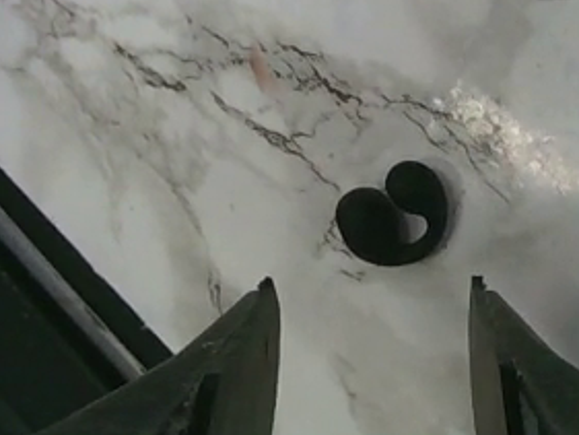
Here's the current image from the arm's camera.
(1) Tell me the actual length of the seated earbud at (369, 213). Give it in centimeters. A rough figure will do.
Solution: 3 cm.
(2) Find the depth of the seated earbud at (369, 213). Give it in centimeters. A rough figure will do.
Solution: 19 cm.
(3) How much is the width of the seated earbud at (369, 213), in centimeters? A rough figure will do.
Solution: 2 cm.
